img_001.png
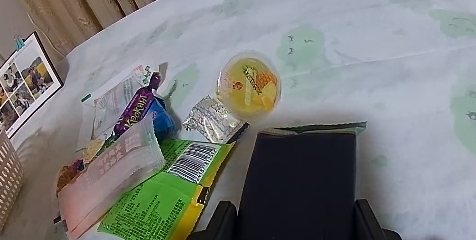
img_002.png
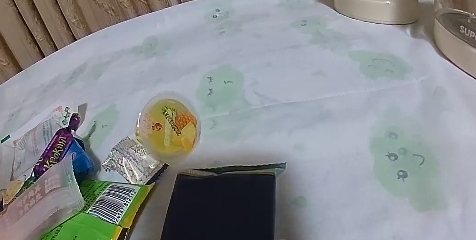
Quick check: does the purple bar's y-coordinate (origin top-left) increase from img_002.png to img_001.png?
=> No.
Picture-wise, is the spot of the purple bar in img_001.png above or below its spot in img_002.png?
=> Above.
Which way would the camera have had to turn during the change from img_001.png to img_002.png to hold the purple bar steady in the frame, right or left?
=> Left.
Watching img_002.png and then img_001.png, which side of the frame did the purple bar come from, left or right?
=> Left.
